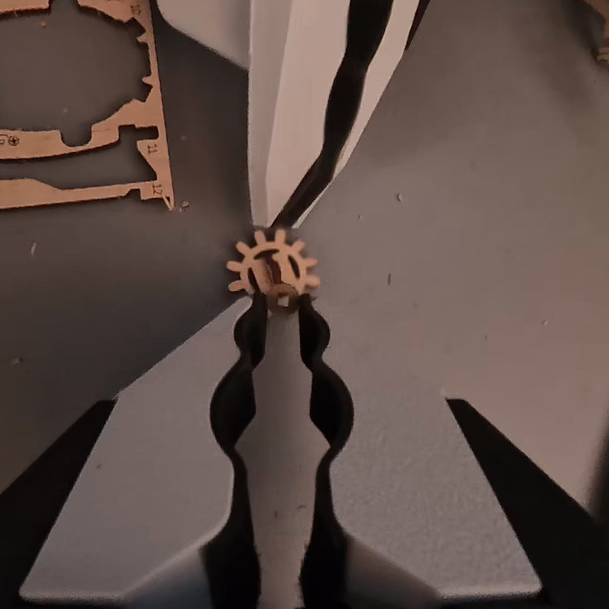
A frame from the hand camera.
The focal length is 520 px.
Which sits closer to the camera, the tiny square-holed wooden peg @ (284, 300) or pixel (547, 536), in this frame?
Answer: Pixel (547, 536) sits closer.
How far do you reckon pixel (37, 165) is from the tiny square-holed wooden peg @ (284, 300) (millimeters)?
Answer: About 89 mm, straight-line.
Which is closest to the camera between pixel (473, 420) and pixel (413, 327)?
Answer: I'd say pixel (473, 420).
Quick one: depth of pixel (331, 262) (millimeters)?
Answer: Somewhere near 176 mm.
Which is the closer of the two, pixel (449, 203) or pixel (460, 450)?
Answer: Pixel (460, 450), it seems.
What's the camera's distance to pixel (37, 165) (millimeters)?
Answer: That's 166 mm.
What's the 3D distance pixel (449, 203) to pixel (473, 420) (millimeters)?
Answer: I get 114 mm.
